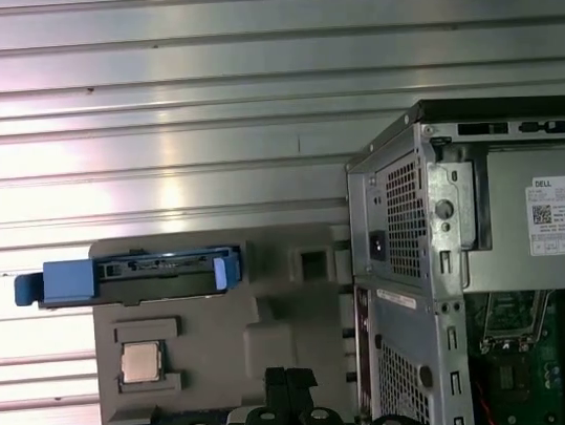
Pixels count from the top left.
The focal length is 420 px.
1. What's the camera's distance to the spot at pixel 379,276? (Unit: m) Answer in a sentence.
Along the camera's viewing axis, the spot at pixel 379,276 is 0.342 m out.
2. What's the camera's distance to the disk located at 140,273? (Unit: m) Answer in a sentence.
Along the camera's viewing axis, the disk located at 140,273 is 0.217 m out.
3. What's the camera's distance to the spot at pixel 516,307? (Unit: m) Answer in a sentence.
Along the camera's viewing axis, the spot at pixel 516,307 is 0.373 m out.
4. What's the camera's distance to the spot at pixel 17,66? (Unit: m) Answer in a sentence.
Along the camera's viewing axis, the spot at pixel 17,66 is 0.376 m out.
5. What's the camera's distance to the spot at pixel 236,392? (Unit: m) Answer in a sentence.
Along the camera's viewing axis, the spot at pixel 236,392 is 0.358 m out.
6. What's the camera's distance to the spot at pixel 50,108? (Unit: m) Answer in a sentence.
Along the camera's viewing axis, the spot at pixel 50,108 is 0.375 m out.
